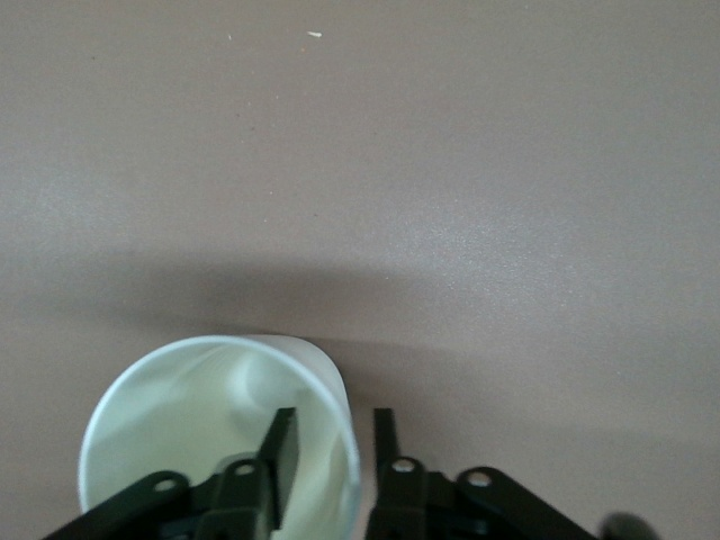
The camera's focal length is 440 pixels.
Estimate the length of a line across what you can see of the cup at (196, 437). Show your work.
Actual size ≈ 7.3 cm
Edge pixels: (84, 437), (353, 437)
Size in pixels = 353 - 84 = 269 px
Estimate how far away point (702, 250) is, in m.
0.189
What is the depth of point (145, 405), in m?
0.135
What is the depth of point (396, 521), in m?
0.088
